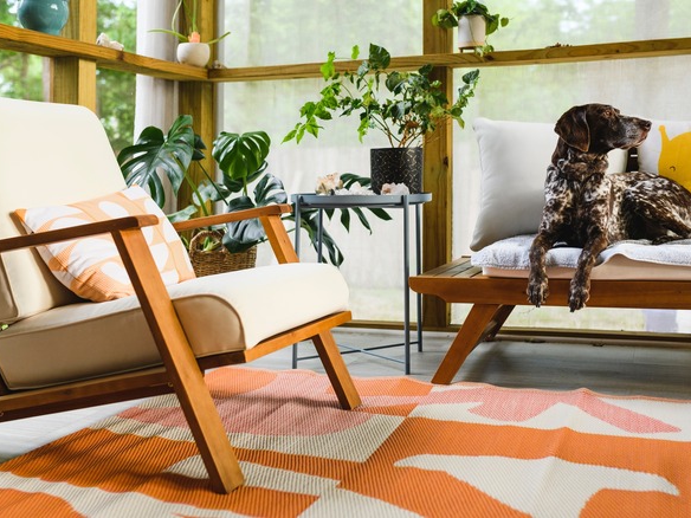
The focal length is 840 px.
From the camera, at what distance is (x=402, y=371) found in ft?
9.81

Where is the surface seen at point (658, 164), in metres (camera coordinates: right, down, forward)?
(1.17, -0.35, 3.15)

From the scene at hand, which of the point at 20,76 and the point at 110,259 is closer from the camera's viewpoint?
the point at 110,259

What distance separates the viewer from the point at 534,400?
2.49 meters

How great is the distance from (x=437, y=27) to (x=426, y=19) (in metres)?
0.06

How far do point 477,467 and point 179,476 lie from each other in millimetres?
670

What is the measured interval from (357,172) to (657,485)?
243 cm

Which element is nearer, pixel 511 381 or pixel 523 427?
pixel 523 427

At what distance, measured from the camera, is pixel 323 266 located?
2.23m

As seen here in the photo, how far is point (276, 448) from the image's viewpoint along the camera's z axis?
6.71 feet

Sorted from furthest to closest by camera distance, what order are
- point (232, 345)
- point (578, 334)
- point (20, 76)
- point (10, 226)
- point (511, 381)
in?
point (20, 76)
point (578, 334)
point (511, 381)
point (10, 226)
point (232, 345)

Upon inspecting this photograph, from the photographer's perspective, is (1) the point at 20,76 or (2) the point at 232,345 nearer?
(2) the point at 232,345

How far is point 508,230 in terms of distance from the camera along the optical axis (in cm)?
320

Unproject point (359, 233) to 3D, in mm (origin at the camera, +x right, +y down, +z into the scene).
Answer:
(64, -121, 3972)

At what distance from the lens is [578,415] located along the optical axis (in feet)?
7.60

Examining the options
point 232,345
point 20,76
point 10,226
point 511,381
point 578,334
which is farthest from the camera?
point 20,76

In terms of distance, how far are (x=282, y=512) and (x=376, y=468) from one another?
313 millimetres

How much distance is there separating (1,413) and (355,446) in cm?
86

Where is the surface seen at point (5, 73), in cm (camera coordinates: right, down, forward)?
(-244, -133, 593)

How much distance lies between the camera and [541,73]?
369cm

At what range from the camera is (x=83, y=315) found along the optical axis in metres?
1.88

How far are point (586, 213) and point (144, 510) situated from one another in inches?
69.1

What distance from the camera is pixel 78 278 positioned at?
2067mm
